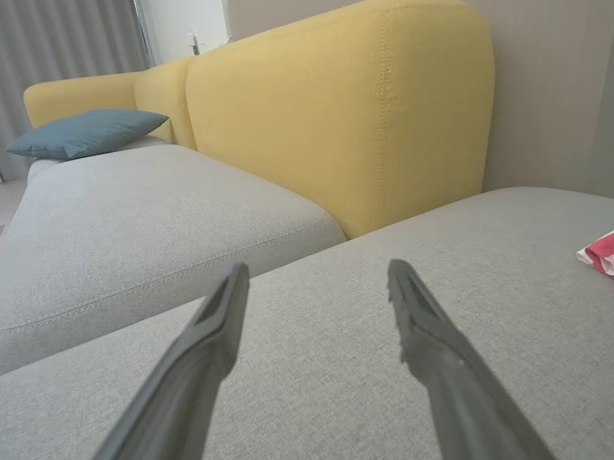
### For this image, determine the depth of the surface at (421, 202). No need to be exact.
0.64 meters

### How far away from the viewer does the seat at (323, 371) sit? No need to be exact.
0.24 meters

### Ranking the surface at (261, 181) and the surface at (182, 74) by distance from the camera, which comes out farther?
the surface at (182, 74)

### Judging from the image, how far is the surface at (257, 352) from the seat at (323, 371)? No need to be exact.
0.06 meters

### How far is it from the blue pillow at (85, 131) over to the yellow backrest at (345, 111)? No need to be exact.
1.25 meters

### Given the blue pillow at (85, 131) and the yellow backrest at (345, 111), return the one farther from the camera.
the blue pillow

### Guess how far the surface at (187, 385) is from the lens. No need to be exact.
0.07 meters

### How far apart, point to point, are the surface at (68, 231) and the surface at (187, 385)? No need to be exact.
0.66 meters

